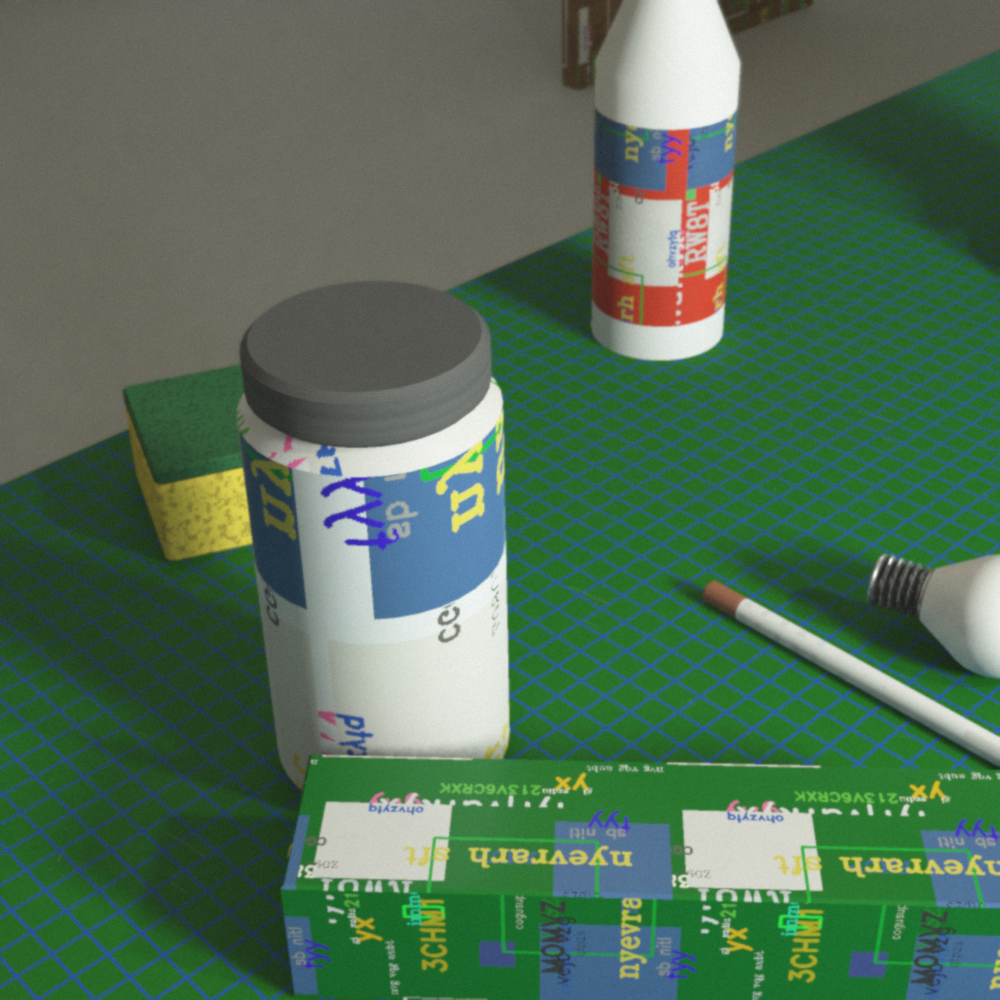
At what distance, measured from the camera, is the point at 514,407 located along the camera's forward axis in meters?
0.630

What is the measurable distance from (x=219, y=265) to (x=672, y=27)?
76.59 inches

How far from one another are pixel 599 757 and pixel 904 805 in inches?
3.94

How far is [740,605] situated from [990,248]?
30.5 cm

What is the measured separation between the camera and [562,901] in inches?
14.75

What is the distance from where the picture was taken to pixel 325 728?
42.8cm

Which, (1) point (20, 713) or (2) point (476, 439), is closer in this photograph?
(2) point (476, 439)

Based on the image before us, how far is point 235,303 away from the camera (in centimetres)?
236.1

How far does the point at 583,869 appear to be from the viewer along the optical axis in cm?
37.9

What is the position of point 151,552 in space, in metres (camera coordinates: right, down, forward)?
(-0.118, 0.018, 0.555)

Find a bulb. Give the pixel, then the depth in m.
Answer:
(947, 605), 0.482 m

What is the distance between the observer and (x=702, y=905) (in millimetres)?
373

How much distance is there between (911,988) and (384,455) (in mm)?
176

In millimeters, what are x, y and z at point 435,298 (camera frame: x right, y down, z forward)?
(-16, -50, 410)

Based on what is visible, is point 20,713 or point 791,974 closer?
point 791,974

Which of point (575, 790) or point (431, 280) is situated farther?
point (431, 280)

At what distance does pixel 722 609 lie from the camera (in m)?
0.519

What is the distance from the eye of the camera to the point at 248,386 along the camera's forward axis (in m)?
0.389
